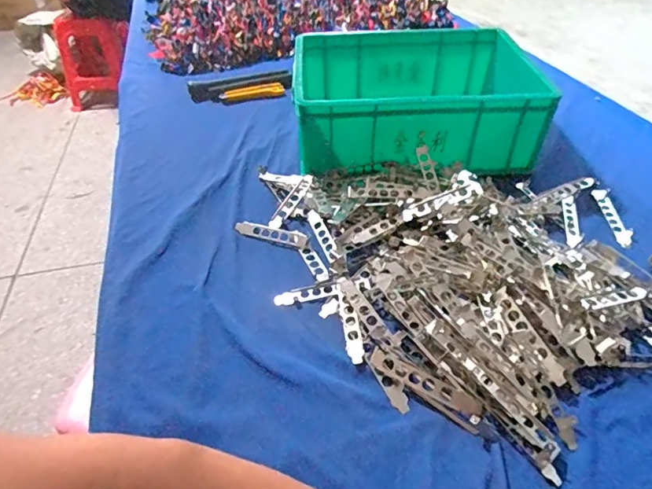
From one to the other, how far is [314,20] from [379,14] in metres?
0.20

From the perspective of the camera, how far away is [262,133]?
934 millimetres

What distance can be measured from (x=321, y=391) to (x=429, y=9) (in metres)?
1.31

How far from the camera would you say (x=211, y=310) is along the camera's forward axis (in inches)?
23.36

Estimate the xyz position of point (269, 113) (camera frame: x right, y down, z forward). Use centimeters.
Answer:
(-12.4, -28.6, 100.1)

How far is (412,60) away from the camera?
952 millimetres

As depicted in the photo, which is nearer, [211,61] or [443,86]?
[443,86]

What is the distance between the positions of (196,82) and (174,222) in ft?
1.59

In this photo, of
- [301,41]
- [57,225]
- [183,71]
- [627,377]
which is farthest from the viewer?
[57,225]

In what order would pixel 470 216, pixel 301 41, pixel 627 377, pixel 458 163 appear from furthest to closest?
pixel 301 41 > pixel 458 163 > pixel 470 216 > pixel 627 377

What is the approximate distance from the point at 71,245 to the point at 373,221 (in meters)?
1.57

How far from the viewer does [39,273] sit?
66.77 inches

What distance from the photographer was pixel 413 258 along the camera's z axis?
603 mm

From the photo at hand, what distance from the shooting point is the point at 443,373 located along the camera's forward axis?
490 mm

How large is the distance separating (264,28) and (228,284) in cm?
94.4

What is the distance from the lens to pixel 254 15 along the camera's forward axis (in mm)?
1404

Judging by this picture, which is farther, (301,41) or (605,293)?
(301,41)

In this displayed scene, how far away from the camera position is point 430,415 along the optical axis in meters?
0.48

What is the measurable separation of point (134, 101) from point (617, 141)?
1008 millimetres

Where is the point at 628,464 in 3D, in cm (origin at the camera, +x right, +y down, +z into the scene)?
(28.0, 20.4, 44.4)

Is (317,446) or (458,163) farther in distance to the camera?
(458,163)

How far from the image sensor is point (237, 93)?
1060 mm

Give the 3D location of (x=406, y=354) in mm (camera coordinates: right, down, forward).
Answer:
(89, 122, 522)
